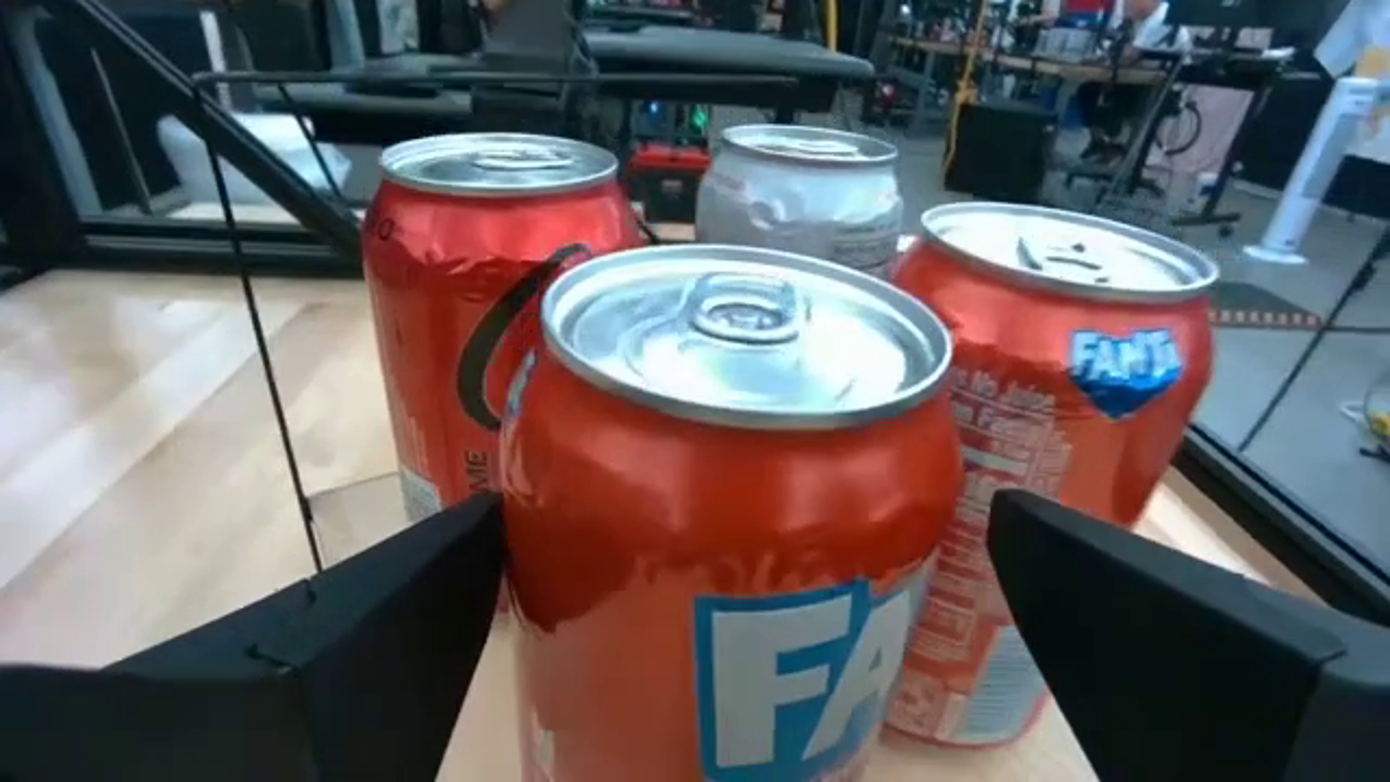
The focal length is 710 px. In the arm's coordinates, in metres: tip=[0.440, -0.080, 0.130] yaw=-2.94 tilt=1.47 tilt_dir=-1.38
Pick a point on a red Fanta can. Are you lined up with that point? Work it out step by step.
Red Fanta can: at (739, 500)
Where the gripper would land, going straight down: (762, 514)
Gap right in the image ~ -0.005 m
Gap up in the image ~ -0.014 m
Image right, in the arm's axes = (cos(yaw), sin(yaw)) = (cos(-2.94), sin(-2.94)) = (-0.980, -0.200)
Image up, in the arm's axes = (-sin(yaw), cos(yaw)) = (0.200, -0.980)
Move = gap right * image right + gap up * image up = -0.005 * (-0.980, -0.200) + (-0.014) * (0.200, -0.980) = (0.002, 0.015) m
Goal = tip + move = (0.440, -0.080) + (0.002, 0.015) = (0.442, -0.065) m
Length of the move = sqrt(0.002**2 + 0.015**2) = 0.015 m
Lined up (within 0.02 m)? 0.015 < 0.02, so yes
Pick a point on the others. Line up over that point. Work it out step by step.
Others: at (489, 326)
Where the gripper would land, going straight down: (762, 514)
Gap right in the image ~ -0.056 m
Gap up in the image ~ 0.055 m
Image right, in the arm's axes = (cos(yaw), sin(yaw)) = (cos(-2.94), sin(-2.94)) = (-0.980, -0.200)
Image up, in the arm's axes = (-sin(yaw), cos(yaw)) = (0.200, -0.980)
Move = gap right * image right + gap up * image up = -0.056 * (-0.980, -0.200) + 0.055 * (0.200, -0.980) = (0.066, -0.043) m
Goal = tip + move = (0.440, -0.080) + (0.066, -0.043) = (0.506, -0.123) m
Length of the move = sqrt(0.066**2 + (-0.043)**2) = 0.079 m
Lined up before the move (within 0.02 m)? 0.079 >= 0.02, so no
